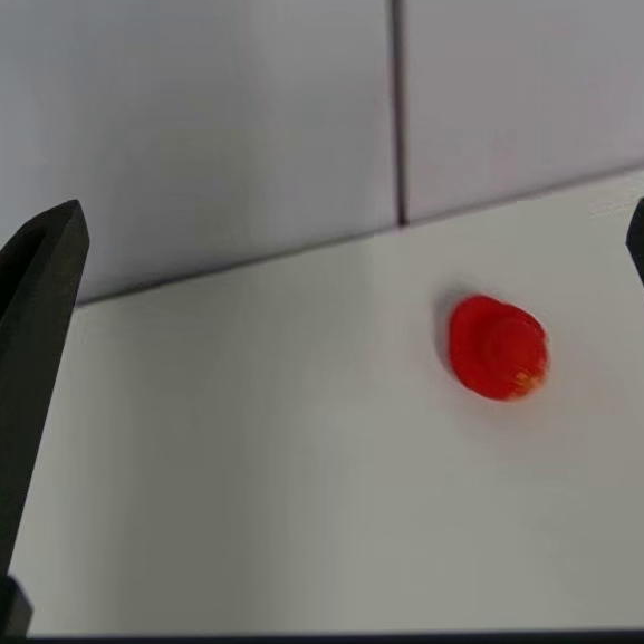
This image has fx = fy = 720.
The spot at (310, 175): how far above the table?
Approx. 7 cm.

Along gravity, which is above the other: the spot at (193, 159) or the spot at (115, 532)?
The spot at (193, 159).

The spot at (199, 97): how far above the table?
Approx. 14 cm.

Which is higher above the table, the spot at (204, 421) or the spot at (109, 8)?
The spot at (109, 8).

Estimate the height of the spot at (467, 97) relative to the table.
Approx. 10 cm.

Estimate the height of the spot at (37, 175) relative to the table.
Approx. 12 cm.

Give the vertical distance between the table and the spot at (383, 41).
Approx. 14 cm.

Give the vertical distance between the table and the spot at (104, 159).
Approx. 12 cm.

